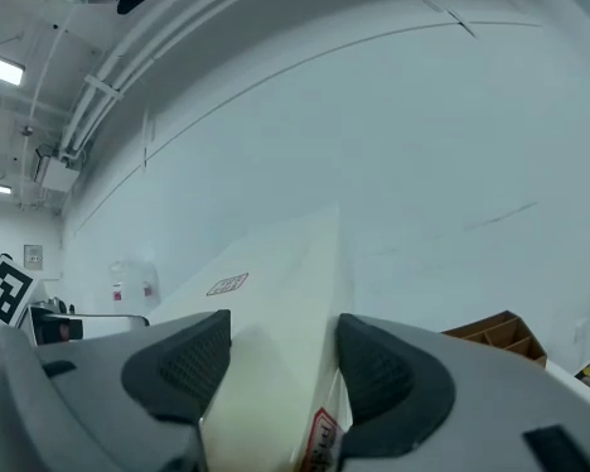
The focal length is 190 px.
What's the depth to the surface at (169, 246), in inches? 42.6 inches
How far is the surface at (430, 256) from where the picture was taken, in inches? 25.1 inches
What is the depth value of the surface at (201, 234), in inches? 39.0 inches
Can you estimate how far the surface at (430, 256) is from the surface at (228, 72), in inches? 62.0 inches
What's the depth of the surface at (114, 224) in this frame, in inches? 55.6 inches
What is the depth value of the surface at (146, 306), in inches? 40.8 inches
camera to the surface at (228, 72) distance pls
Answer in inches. 39.1 inches
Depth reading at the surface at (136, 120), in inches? 54.9 inches
